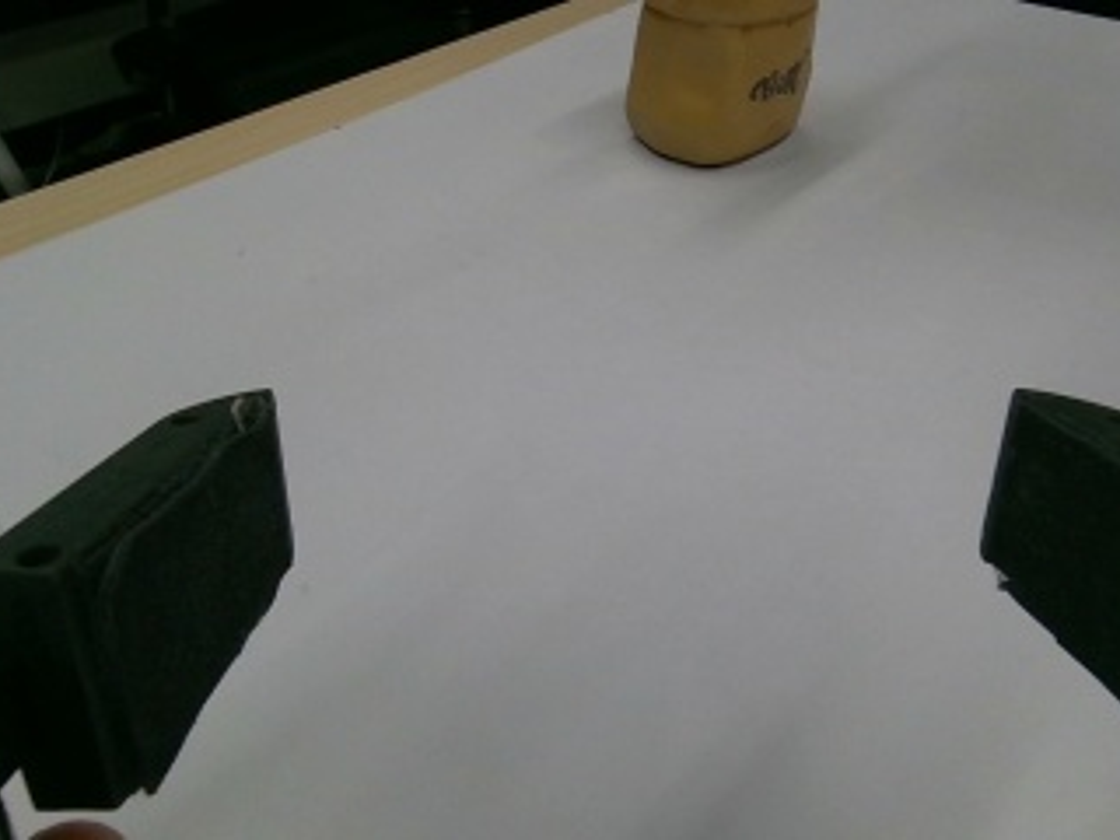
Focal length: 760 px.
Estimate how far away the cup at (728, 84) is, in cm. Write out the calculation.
Actual size ≈ 7.8 cm
Opposite edges: (628, 84), (806, 84)
Size in pixels = 806 - 628 = 178 px
Depth = focal length × actual size / size in pixels = 760 × 7.8 / 178 = 33.3 cm
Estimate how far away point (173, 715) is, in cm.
7.2
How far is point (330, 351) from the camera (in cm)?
25.9
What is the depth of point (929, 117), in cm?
37.0
